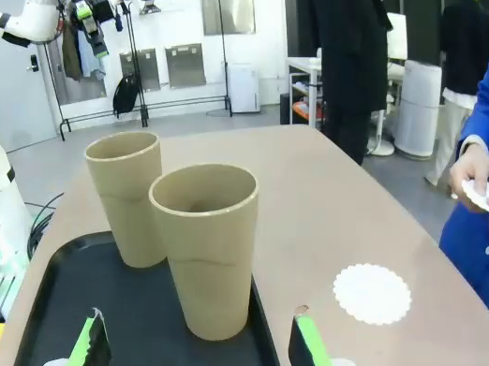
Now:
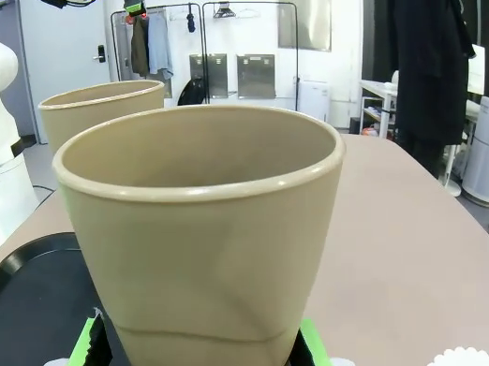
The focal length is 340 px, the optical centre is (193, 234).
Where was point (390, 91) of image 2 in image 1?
[315, 66]
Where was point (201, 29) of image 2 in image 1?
[129, 28]
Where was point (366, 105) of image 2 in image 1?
[294, 81]
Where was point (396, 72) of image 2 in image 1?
[319, 49]
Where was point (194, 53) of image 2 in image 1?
[123, 51]
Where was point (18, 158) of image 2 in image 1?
[12, 183]
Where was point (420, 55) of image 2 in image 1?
[339, 35]
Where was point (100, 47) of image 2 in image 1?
[33, 57]
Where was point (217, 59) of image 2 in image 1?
[146, 54]
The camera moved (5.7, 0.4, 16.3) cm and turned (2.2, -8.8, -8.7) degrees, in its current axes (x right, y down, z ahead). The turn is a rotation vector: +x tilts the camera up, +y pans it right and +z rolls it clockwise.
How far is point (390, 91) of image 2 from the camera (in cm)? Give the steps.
Match in image 1: (315, 66)
Lens distortion: too large to triangulate
Depth by eye ~ 222.5 cm
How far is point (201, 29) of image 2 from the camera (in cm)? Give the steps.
Match in image 1: (129, 28)
Lens distortion: too large to triangulate
Depth by eye ~ 320.1 cm
